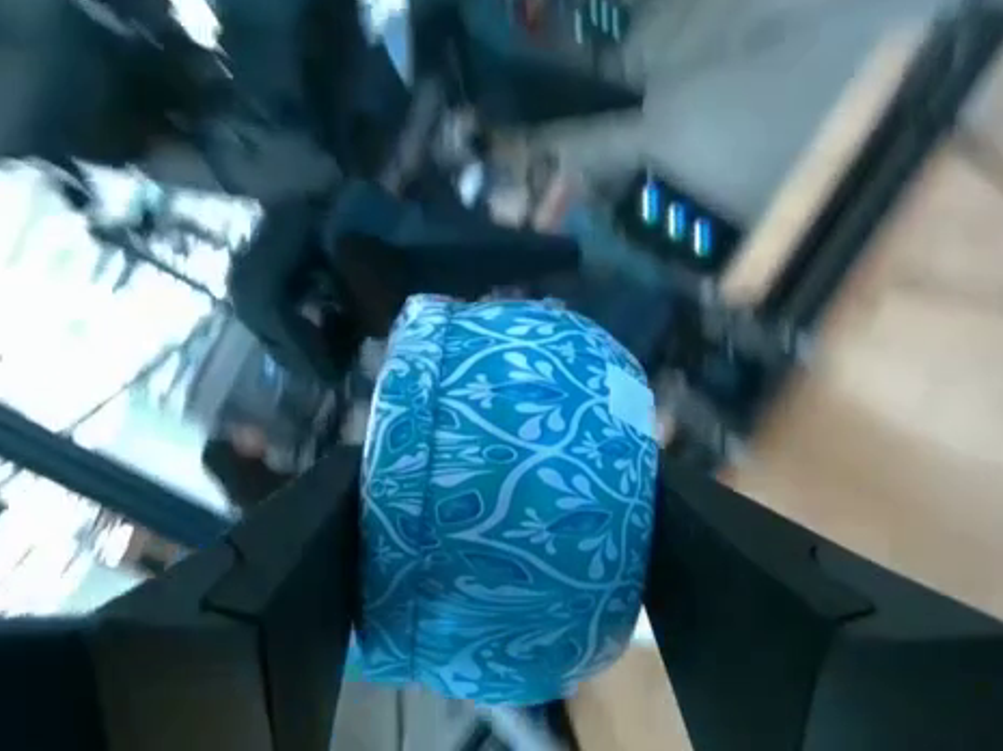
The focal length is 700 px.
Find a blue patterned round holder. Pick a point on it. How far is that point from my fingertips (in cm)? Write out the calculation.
Where the fingertips would meet: pixel (504, 476), depth ≈ 10.9 cm
Blue patterned round holder: pixel (505, 493), depth ≈ 8.5 cm
Forward = object depth - fingertip depth = 8.5 - 10.9 = -2.4 cm
Right of the fingertips ≈ -0.2 cm
Down from the fingertips ≈ -0.2 cm
Total distance = √(forward² + right² + down²) = √((-2.4)² + (-0.2)² + (-0.2)²) = 2.4 cm
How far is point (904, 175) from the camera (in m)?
0.59
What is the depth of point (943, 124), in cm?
58.6
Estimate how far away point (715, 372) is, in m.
0.63
